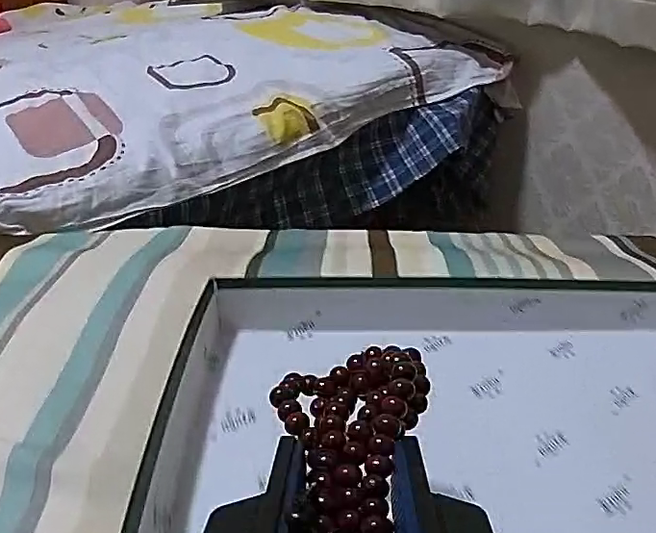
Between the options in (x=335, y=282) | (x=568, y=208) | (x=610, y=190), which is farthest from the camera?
(x=568, y=208)

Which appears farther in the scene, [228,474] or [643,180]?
[643,180]

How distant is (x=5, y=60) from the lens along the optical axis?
1016mm

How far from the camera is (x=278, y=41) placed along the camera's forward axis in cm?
90.0

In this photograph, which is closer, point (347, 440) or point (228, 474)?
point (347, 440)

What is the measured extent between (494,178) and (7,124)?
84.8cm

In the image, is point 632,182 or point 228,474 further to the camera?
point 632,182

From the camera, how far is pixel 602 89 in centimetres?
86.0

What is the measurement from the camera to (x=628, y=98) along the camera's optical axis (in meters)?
0.831

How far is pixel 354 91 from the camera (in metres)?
0.787

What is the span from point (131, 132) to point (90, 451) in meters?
0.479

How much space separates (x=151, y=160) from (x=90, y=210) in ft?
0.315

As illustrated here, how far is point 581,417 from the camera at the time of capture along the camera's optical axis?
0.888 ft

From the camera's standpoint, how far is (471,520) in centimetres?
8.5

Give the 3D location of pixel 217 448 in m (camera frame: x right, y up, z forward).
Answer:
(-0.051, -0.083, 0.259)

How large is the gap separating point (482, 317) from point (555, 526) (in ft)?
0.451

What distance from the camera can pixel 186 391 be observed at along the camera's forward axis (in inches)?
10.48

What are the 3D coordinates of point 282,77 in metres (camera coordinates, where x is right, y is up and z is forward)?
(-0.064, 0.261, 0.788)

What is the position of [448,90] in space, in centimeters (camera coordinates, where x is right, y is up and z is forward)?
(18.5, 27.4, 87.9)

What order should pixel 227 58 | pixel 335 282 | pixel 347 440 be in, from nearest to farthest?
pixel 347 440 < pixel 335 282 < pixel 227 58

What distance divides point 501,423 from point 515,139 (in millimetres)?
857

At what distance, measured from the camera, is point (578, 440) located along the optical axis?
0.844 feet

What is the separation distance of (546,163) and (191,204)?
25.54 inches
